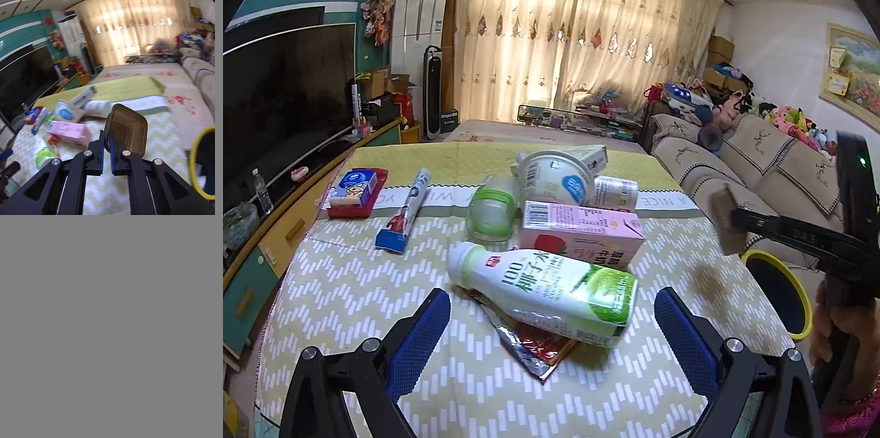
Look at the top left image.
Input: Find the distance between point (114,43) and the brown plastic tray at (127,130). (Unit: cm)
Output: About 274.6 centimetres.
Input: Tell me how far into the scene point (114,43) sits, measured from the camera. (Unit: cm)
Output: About 228.3 centimetres.
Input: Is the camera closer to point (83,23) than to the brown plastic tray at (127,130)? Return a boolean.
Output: False
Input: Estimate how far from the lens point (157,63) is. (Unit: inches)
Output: About 74.8 inches.
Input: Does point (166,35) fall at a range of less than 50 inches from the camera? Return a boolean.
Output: False
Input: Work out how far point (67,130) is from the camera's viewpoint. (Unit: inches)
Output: About 8.7 inches.
